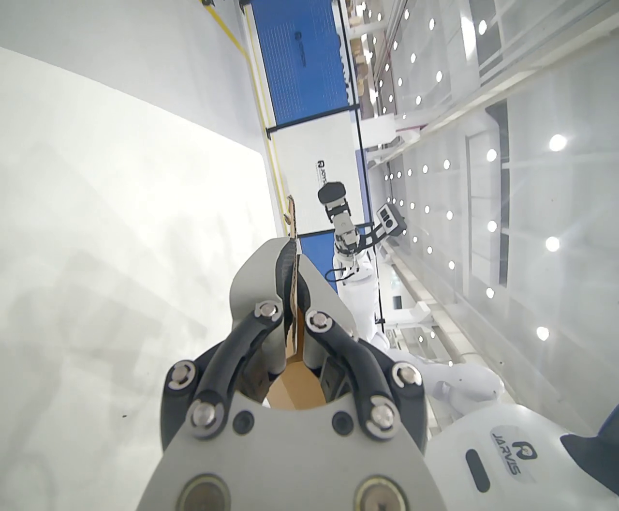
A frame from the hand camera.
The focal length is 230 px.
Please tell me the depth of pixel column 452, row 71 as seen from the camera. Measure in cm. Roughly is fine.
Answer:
409
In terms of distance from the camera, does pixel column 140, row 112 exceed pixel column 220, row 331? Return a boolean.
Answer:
false
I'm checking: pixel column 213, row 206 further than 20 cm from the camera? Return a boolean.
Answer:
true
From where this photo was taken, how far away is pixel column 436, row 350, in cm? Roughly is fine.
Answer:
532
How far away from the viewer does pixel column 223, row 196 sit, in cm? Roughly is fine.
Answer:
45
